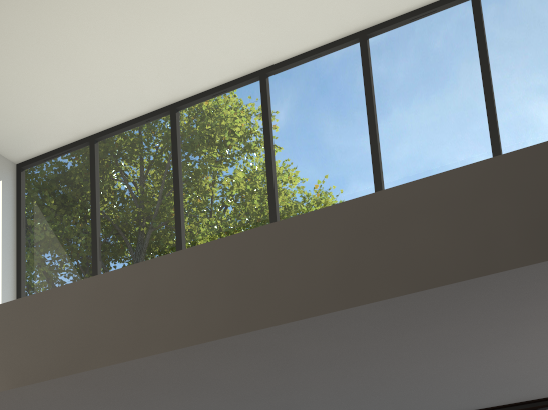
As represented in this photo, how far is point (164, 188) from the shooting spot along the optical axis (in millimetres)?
7615

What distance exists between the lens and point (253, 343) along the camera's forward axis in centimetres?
407

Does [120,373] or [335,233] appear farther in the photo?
[120,373]

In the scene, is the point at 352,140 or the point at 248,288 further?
the point at 352,140

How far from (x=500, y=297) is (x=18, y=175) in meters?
5.85

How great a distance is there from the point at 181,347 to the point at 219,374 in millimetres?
484

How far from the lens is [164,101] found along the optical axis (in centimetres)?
786

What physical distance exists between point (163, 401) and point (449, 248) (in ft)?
6.72

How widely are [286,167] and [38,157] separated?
2.65m

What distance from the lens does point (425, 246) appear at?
3704 millimetres

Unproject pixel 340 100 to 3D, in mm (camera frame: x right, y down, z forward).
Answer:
(509, -769, 7125)

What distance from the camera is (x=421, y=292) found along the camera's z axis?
3642 mm

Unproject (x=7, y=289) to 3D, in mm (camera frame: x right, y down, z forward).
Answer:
(-2406, 748, 7847)

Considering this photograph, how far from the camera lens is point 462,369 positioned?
470cm

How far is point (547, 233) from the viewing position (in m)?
3.49

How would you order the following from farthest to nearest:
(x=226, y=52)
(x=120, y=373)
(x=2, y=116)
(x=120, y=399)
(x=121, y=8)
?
(x=2, y=116) > (x=226, y=52) > (x=121, y=8) > (x=120, y=399) > (x=120, y=373)

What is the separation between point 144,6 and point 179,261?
3.10 m

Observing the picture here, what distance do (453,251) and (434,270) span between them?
107 millimetres

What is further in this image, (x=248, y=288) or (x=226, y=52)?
(x=226, y=52)

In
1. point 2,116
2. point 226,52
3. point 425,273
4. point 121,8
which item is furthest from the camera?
point 2,116

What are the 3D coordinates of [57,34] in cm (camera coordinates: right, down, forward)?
(-163, -123, 703)

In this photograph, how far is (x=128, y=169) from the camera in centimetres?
789

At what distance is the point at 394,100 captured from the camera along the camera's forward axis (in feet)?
22.6
